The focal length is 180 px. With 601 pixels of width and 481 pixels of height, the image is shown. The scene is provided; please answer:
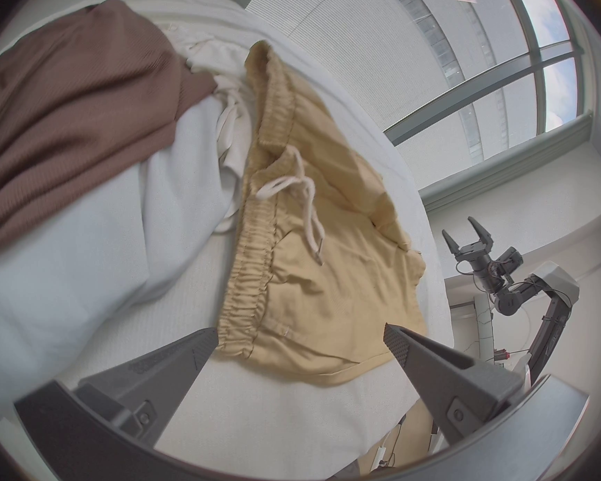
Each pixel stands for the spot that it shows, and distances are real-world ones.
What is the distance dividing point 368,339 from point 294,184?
0.735 ft

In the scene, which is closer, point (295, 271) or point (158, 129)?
point (158, 129)

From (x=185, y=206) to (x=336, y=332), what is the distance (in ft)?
0.596

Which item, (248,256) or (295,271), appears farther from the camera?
(295,271)

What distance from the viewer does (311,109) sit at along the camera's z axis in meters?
0.152

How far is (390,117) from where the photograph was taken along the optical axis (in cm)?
113.0

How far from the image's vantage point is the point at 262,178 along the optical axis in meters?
0.148

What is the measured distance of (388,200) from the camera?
262 millimetres

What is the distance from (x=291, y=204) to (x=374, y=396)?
289 mm

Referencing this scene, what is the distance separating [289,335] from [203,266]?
0.085 m

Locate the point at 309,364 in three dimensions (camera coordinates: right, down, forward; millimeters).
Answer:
(8, 105, 134)

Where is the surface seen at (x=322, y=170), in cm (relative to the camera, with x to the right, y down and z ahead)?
(2.4, -7.7, 18.9)

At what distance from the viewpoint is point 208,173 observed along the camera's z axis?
0.420 ft

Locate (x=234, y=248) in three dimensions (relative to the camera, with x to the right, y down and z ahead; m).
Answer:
(-0.056, 0.006, 0.146)

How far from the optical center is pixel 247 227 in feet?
0.445

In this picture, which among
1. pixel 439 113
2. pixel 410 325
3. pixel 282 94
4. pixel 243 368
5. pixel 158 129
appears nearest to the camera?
pixel 158 129

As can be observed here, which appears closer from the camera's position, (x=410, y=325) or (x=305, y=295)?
(x=305, y=295)

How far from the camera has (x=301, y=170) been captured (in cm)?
15.5

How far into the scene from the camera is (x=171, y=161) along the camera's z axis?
0.351 feet

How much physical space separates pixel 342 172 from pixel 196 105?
0.528 ft

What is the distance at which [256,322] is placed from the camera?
12.1 centimetres

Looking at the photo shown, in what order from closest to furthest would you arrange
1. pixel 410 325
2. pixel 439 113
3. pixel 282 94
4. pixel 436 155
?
pixel 282 94 → pixel 410 325 → pixel 439 113 → pixel 436 155

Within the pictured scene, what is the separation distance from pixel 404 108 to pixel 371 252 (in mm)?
1421
